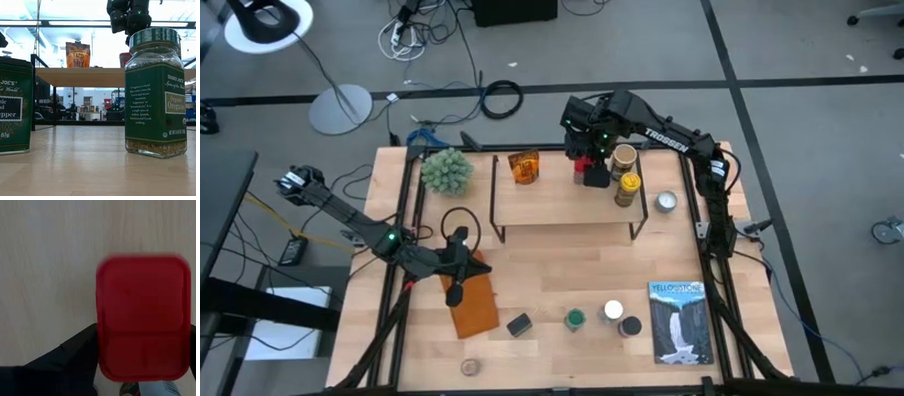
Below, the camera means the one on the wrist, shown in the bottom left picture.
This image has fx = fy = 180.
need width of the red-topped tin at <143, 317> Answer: approximately 5 centimetres
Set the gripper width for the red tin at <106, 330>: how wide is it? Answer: approximately 5 centimetres
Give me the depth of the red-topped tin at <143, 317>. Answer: approximately 9 centimetres
